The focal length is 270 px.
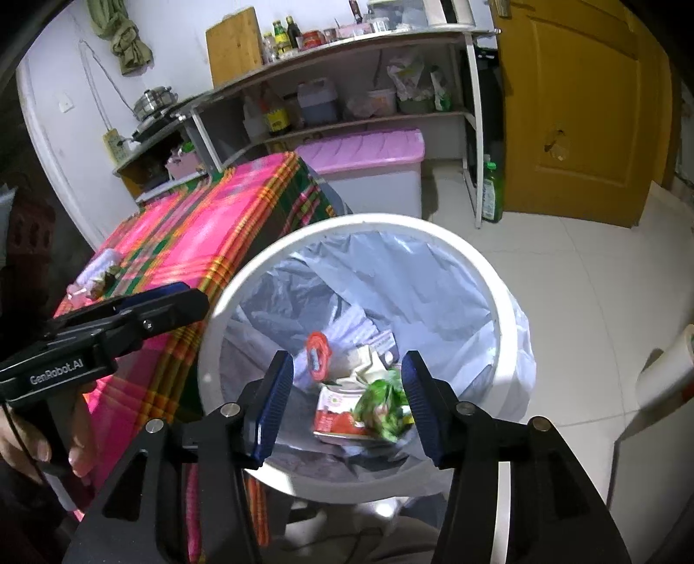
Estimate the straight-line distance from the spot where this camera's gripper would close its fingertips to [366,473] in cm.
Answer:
7.7

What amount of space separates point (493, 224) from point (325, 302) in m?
0.89

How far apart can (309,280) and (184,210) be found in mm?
285

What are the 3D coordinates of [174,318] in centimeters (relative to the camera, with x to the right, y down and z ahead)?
(-9.3, 1.4, 12.4)

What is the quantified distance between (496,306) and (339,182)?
0.78m

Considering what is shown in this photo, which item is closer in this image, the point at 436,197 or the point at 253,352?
the point at 253,352

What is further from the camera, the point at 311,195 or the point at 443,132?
the point at 443,132

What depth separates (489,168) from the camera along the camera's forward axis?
764 millimetres

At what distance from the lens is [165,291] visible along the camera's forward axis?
164mm

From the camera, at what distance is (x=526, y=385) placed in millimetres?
136

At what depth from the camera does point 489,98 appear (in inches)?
26.50

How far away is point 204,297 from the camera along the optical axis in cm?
14.2

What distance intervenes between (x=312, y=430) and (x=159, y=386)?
146 mm

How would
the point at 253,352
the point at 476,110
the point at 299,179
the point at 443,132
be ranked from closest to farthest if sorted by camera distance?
1. the point at 253,352
2. the point at 299,179
3. the point at 476,110
4. the point at 443,132

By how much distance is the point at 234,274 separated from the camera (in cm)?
25.1

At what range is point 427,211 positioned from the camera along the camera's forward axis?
106.6cm

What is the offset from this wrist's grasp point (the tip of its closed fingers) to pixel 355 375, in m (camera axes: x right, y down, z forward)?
(0.009, 0.045, 0.123)

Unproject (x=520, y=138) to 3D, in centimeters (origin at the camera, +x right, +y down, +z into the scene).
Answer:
(62.5, -54.6, 68.4)

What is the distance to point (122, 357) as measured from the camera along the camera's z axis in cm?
18.2

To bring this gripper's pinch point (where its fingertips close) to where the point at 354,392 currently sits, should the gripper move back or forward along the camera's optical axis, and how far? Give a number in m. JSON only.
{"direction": "forward", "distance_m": 0.111}

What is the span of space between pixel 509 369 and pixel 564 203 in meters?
1.12

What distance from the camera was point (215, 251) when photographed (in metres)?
0.25

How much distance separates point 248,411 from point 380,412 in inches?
6.22

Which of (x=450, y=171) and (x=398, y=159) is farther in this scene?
(x=450, y=171)

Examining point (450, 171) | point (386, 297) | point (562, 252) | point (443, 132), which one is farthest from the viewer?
point (450, 171)

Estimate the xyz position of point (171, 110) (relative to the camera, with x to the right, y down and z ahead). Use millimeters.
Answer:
(-762, -793, 778)

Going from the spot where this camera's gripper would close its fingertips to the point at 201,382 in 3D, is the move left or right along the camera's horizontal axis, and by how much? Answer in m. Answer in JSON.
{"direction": "left", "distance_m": 0.113}
